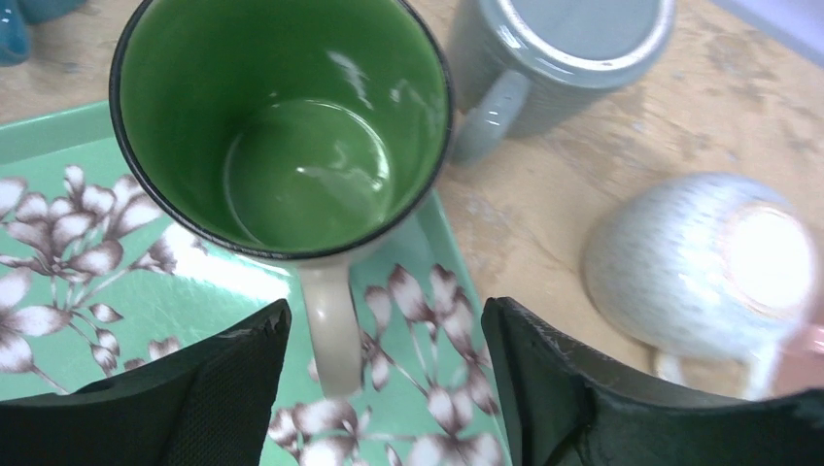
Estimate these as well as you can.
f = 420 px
**If a spotlight sweeping sideways lit the handle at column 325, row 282 first and then the mug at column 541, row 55, which way was it moving, right or left?**
right

**If a person described the mug as being to the left of the handle here, did they get it right?**
no

